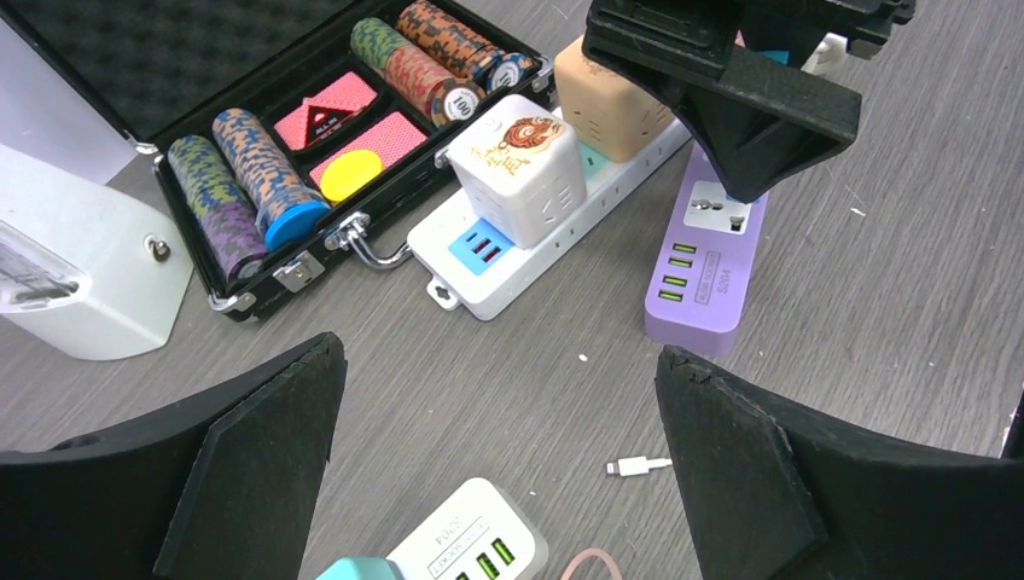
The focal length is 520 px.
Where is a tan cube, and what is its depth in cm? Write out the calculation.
Position in the image: (616, 115)
Edges: (555, 66), (647, 143)
Apparent size = √((647 - 555)² + (143 - 66)²) = 120 px
Physical size ≈ 7.2 cm
Distance from the camera = focal length · physical size / apparent size = 520 · 7.2 / 120 = 31.2 cm
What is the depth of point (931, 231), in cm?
29.3
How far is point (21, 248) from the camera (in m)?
0.322
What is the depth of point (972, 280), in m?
0.275
